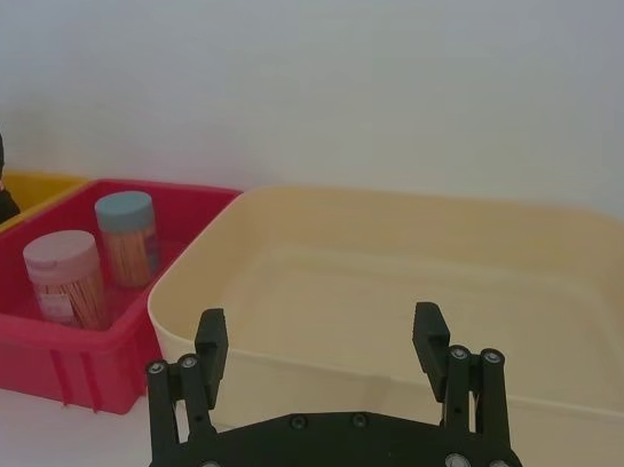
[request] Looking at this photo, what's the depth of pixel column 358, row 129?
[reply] Estimated at 43 centimetres.
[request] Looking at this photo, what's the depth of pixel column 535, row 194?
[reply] Estimated at 43 centimetres.
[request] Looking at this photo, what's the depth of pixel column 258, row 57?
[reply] Estimated at 42 centimetres.
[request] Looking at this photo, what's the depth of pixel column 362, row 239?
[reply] Estimated at 47 centimetres.
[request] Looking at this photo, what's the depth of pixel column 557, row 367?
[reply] Estimated at 35 centimetres.
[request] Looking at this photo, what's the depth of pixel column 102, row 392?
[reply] Estimated at 29 centimetres.
